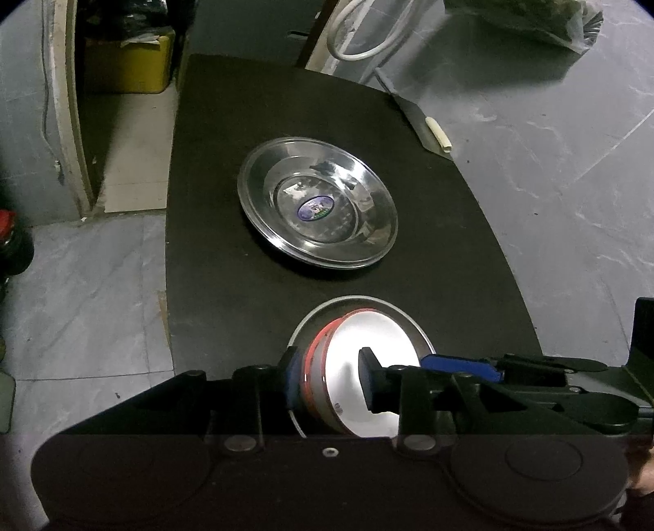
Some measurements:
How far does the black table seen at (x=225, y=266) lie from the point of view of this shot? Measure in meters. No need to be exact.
Roughly 0.25 m

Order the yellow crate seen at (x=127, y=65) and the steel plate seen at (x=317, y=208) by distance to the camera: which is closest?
The steel plate

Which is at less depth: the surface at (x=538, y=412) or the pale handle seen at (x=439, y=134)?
The surface at (x=538, y=412)

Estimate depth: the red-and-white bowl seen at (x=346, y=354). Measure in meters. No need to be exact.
Roughly 0.18 m

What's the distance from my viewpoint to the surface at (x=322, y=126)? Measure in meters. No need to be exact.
Roughly 0.40 m

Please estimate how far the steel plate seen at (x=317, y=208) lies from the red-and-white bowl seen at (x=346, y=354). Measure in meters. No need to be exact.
Roughly 0.18 m

